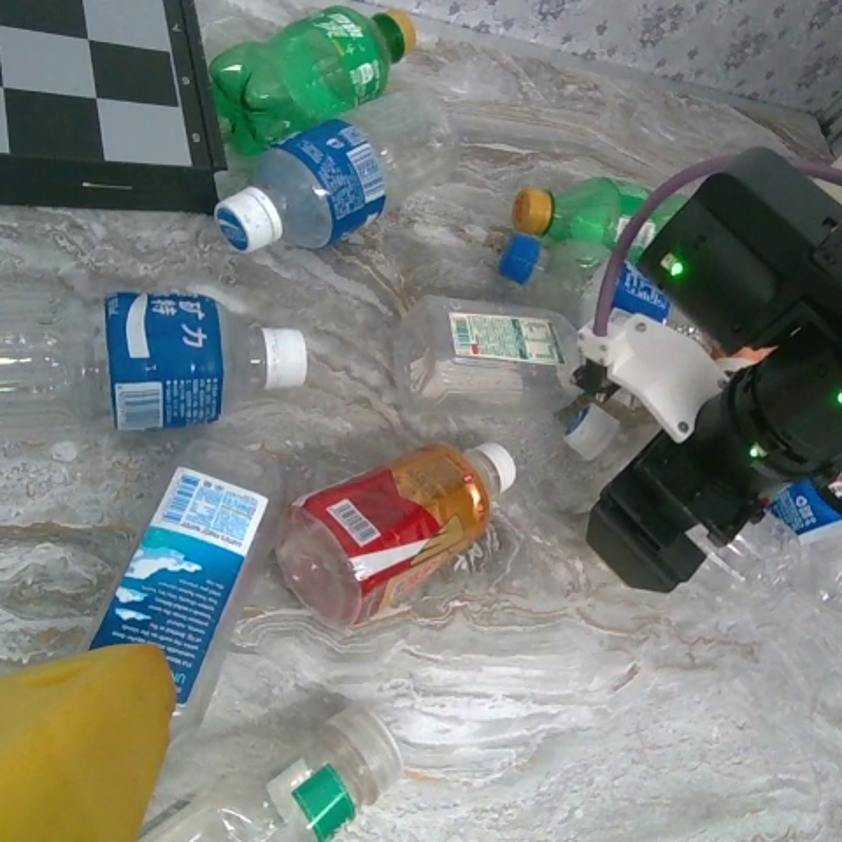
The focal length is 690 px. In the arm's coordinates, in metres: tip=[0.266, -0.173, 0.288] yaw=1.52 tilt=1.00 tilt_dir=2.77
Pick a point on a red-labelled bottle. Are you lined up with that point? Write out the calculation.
Red-labelled bottle: pixel (386, 528)
Going straight down, the gripper lands at: (245, 744)
Error right in the image ≈ 0.039 m
Error up in the image ≈ 0.088 m
Image right, in the arm's axes = (cos(yaw), sin(yaw)) = (cos(1.52), sin(1.52)) = (0.051, 0.999)
Image up, in the arm's axes = (-sin(yaw), cos(yaw)) = (-0.999, 0.051)
Move = error right × image right + error up × image up = 0.039 × (0.051, 0.999) + 0.088 × (-0.999, 0.051) = (-0.086, 0.043) m
New position = tip + move = (0.266, -0.173) + (-0.086, 0.043) = (0.180, -0.130) m
Length of the move = √((-0.086)² + 0.043²) = 0.096 m
Lined up (within 0.02 m)? 0.096 ≥ 0.02, so no
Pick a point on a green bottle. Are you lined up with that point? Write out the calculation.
Green bottle: pixel (304, 67)
Going straight down, the gripper lands at: (245, 744)
Error right in the image ≈ -0.037 m, after correcting for the viewing angle (in raw pixels, the point is right of the landing spot)
Error up in the image ≈ 0.361 m
Image right, in the arm's axes = (cos(yaw), sin(yaw)) = (cos(1.52), sin(1.52)) = (0.051, 0.999)
Image up, in the arm's axes = (-sin(yaw), cos(yaw)) = (-0.999, 0.051)
Move = error right × image right + error up × image up = -0.037 × (0.051, 0.999) + 0.361 × (-0.999, 0.051) = (-0.363, -0.019) m
New position = tip + move = (0.266, -0.173) + (-0.363, -0.019) = (-0.097, -0.192) m
Length of the move = √((-0.363)² + (-0.019)²) = 0.363 m
Lined up (within 0.02 m)? 0.363 ≥ 0.02, so no
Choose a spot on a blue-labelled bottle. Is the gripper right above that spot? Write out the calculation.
Blue-labelled bottle: pixel (164, 360)
Going straight down, the gripper lands at: (245, 744)
Error right in the image ≈ -0.068 m
Error up in the image ≈ 0.149 m
Image right, in the arm's axes = (cos(yaw), sin(yaw)) = (cos(1.52), sin(1.52)) = (0.051, 0.999)
Image up, in the arm's axes = (-sin(yaw), cos(yaw)) = (-0.999, 0.051)
Move = error right × image right + error up × image up = -0.068 × (0.051, 0.999) + 0.149 × (-0.999, 0.051) = (-0.152, -0.060) m
New position = tip + move = (0.266, -0.173) + (-0.152, -0.060) = (0.114, -0.233) m
Length of the move = √((-0.152)² + (-0.060)²) = 0.163 m
Lined up (within 0.02 m)? 0.163 ≥ 0.02, so no
